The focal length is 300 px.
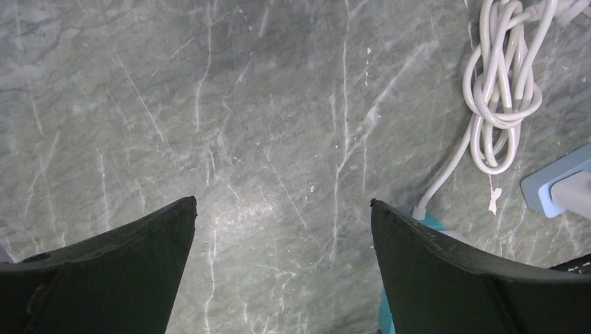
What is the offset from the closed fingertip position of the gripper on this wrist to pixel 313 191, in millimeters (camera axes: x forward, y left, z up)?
(167, -26, -6)

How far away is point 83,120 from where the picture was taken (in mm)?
273

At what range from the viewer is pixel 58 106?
26.8cm

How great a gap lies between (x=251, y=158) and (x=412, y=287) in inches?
8.84

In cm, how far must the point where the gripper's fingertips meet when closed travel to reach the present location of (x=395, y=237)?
5.8

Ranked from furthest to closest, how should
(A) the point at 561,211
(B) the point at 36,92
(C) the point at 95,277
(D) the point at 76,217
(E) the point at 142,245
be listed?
(A) the point at 561,211 > (D) the point at 76,217 > (B) the point at 36,92 > (E) the point at 142,245 > (C) the point at 95,277

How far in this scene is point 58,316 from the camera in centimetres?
6.4

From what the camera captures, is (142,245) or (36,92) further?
(36,92)

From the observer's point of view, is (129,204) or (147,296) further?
(129,204)

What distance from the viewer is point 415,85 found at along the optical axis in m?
0.30

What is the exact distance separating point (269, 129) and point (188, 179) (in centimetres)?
9.5

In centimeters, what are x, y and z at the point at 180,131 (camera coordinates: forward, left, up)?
(28.5, 10.9, 3.5)

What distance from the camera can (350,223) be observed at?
332 mm

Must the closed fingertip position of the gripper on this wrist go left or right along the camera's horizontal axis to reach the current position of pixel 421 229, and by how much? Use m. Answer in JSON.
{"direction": "right", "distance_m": 0.050}

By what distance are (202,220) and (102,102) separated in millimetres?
145

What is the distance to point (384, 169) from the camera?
318mm

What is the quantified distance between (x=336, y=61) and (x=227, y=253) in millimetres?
228

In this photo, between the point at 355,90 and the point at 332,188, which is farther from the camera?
the point at 332,188

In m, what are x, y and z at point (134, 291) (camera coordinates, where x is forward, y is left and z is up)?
(0.093, 0.050, -0.038)

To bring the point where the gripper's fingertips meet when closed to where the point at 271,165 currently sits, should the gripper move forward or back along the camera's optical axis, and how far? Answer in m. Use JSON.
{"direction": "forward", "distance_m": 0.155}

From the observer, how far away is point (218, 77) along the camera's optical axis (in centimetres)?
27.6

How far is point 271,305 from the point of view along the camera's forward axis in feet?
1.15

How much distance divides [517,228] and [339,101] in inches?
10.64

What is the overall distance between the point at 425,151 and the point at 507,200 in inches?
4.90

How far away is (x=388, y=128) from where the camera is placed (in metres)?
0.31

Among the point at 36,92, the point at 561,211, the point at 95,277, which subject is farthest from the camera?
the point at 561,211

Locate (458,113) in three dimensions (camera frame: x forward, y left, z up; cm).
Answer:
(31.0, -16.9, 5.7)
